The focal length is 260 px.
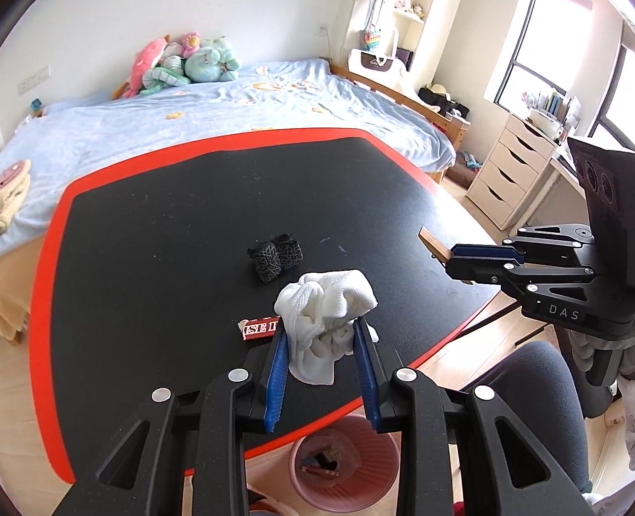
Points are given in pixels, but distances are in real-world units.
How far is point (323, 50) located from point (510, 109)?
1680 millimetres

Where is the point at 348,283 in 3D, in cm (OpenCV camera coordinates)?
(1.3, 1.1, 11.1)

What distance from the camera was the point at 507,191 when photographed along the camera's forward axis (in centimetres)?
122.1

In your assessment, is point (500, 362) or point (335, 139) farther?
point (335, 139)

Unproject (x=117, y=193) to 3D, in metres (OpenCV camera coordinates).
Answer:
(-0.327, -0.106, 0.321)

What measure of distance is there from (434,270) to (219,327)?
0.277 metres

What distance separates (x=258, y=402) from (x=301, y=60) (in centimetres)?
180.0

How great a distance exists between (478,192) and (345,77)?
1112 millimetres

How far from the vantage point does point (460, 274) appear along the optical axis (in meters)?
0.166

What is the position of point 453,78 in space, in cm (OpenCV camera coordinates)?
(117.3, -157.9, 163.2)

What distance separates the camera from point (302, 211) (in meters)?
0.357

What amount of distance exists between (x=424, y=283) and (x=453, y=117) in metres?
0.900

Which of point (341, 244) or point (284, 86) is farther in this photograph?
point (284, 86)

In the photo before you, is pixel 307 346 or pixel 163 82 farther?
pixel 163 82

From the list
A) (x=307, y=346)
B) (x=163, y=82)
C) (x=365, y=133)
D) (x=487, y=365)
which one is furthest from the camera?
(x=163, y=82)

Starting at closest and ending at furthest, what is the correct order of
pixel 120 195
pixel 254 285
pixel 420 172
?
pixel 254 285, pixel 120 195, pixel 420 172

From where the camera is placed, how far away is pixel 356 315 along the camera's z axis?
0.358 feet

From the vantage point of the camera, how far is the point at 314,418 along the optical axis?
0.629ft

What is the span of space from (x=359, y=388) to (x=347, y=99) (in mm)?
1208

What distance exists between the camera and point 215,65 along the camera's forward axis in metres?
0.927

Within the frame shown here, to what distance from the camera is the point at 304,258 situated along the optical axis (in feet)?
1.000

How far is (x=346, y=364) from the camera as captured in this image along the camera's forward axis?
0.751ft

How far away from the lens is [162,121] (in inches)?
25.61
